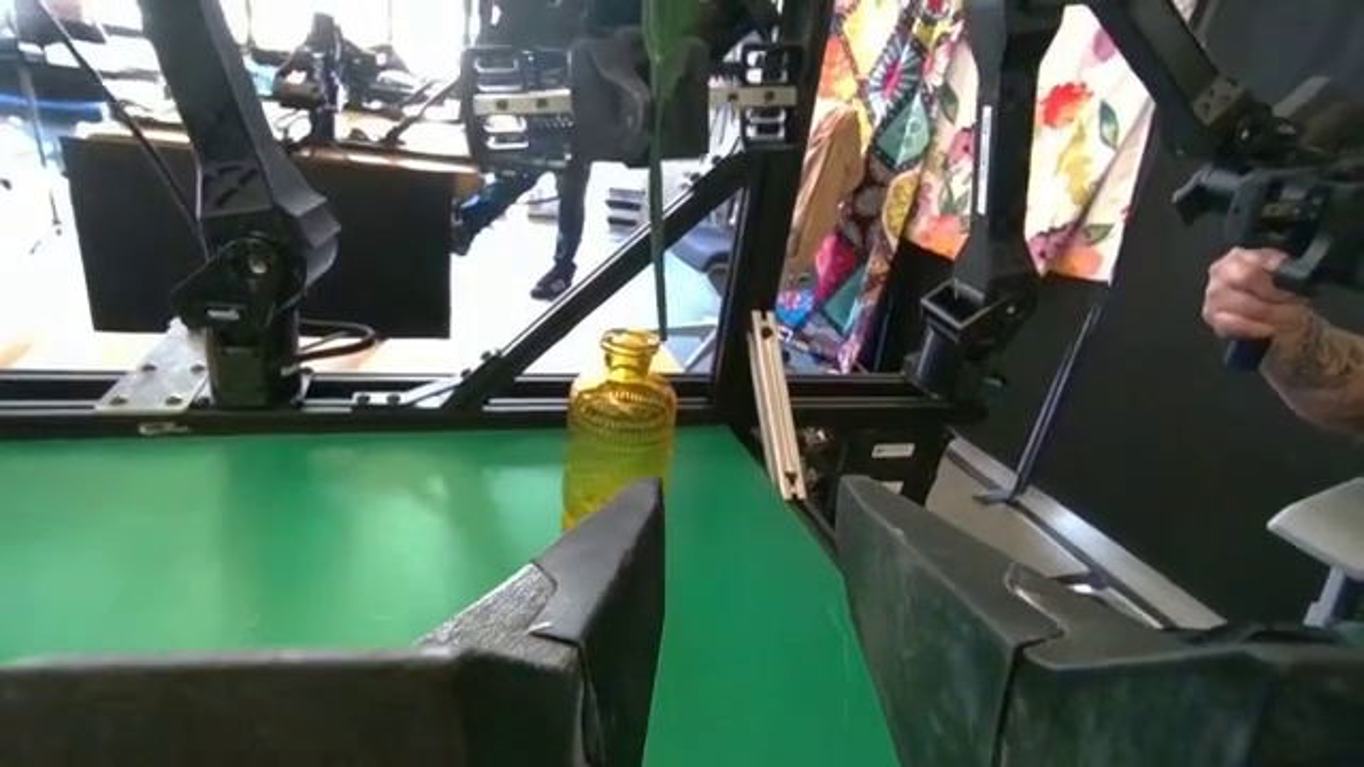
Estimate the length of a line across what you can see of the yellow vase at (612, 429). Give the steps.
True size ≈ 6.3 cm
Edge pixels: (568, 426), (675, 435)
Size in pixels = √((675 − 568)² + (435 − 426)²) = 107 px
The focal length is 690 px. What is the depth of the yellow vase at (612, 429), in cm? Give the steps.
Distance = focal length × true size ÷ size in pixels = 690 × 6.3 ÷ 107 = 40.6 cm
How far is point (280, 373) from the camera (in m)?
0.481
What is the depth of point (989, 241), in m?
0.628
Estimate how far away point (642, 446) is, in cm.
39.7
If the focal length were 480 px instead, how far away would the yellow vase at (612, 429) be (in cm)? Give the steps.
Distance = focal length × true size ÷ size in pixels = 480 × 6.3 ÷ 107 = 28.3 cm
